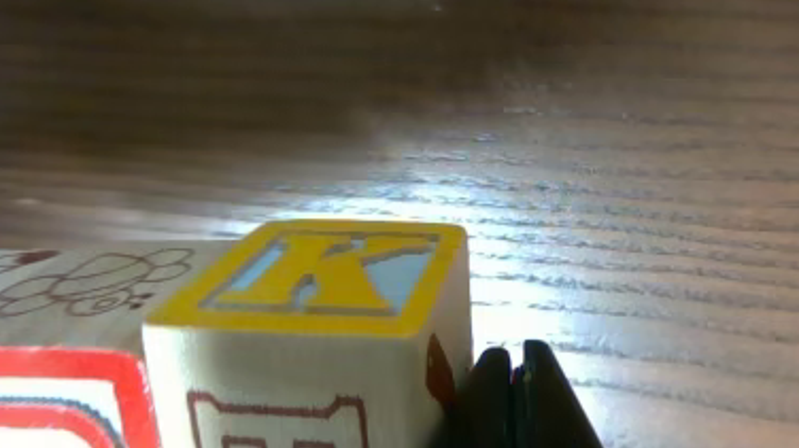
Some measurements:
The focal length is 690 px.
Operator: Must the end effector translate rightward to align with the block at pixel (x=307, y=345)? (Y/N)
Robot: N
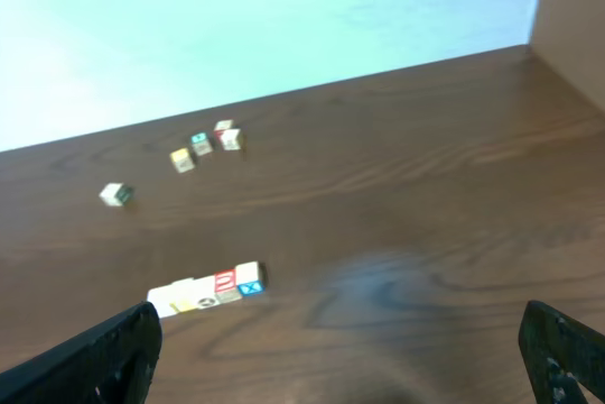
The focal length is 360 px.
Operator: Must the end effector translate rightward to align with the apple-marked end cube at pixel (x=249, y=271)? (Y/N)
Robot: N
